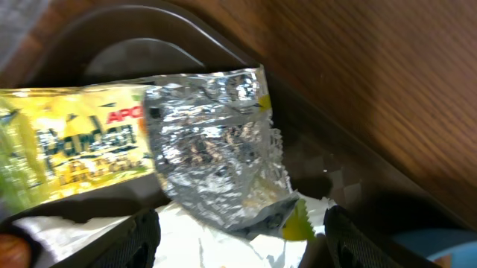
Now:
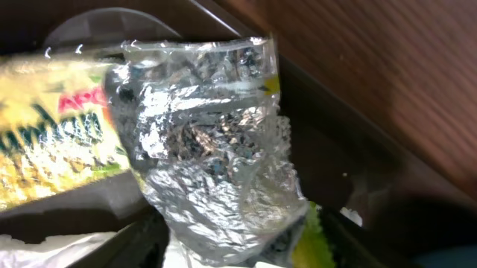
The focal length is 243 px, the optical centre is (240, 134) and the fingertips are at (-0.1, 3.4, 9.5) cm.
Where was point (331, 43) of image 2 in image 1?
[313, 65]
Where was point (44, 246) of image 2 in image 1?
[89, 225]
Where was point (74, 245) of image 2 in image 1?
[111, 225]
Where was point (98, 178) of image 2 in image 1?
[129, 177]
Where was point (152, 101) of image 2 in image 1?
[172, 118]
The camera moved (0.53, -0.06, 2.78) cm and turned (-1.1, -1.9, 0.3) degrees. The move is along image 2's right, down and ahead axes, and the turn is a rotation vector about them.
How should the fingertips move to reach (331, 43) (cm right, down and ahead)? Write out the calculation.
In image 1: (313, 65)
Lens distortion: small
Without the rotation = (313, 65) rotated by (1.1, 1.9, -0.3) degrees = (322, 59)
Shift in y = 59 - 43 = 16 px
Pixels from centre = 59 - 134 = -75 px
Depth = (focal length · move down - pixels from centre · move ahead) / shift = (243 · (-0.06) - (-75) · 2.78) / 16 = (-14.58 - (-208.5)) / 16 = 193.92 / 16 = 12.1 cm
Right of the camera = (x - centre x) · depth / focal length = (331 - 240) · 12.1 / 243 = 4.5 cm
Down from the camera = (y - centre y) · depth / focal length = (43 - 134) · 12.1 / 243 = -4.5 cm
From the fingertips = (right, down, depth) - fingertips = (4.5, -4.5, 12.1) - (-0.1, 3.4, 9.5) = (4.6, -7.9, 2.6) cm
If I closed now, would that point be between the fingertips? no
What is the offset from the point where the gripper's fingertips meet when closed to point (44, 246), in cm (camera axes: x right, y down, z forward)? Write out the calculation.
In image 1: (89, 225)
Lens distortion: small
Without the rotation = (89, 225) rotated by (1.1, 1.9, -0.3) degrees = (101, 219)
Shift in x = 101 - 44 = 57 px
Pixels from centre = 101 - 240 = -139 px
Depth = (focal length · move right - pixels from centre · move ahead) / shift = (243 · 0.53 - (-139) · 2.78) / 57 = (128.79 - (-386.42)) / 57 = 515.21 / 57 = 9.0 cm
Right of the camera = (x - centre x) · depth / focal length = (44 - 240) · 9.0 / 243 = -7.3 cm
Down from the camera = (y - centre y) · depth / focal length = (246 - 134) · 9.0 / 243 = 4.1 cm
From the fingertips = (right, down, depth) - fingertips = (-7.3, 4.1, 9.0) - (-0.1, 3.4, 9.5) = (-7.2, 0.7, -0.5) cm
If I closed now, would that point be between the fingertips? no
